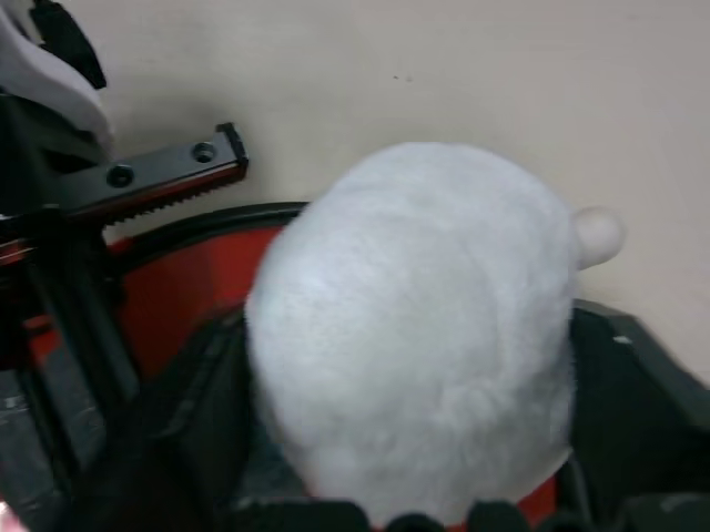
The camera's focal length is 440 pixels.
Input: How far from the camera would you say the ball @ (422, 323) is?
Output: 71 millimetres
Input: At what distance from the camera does the point at (261, 426) appear?
Output: 81 millimetres
Input: Between the ball @ (422, 323) and the point at (551, 279), how far is it?
Output: 29 millimetres
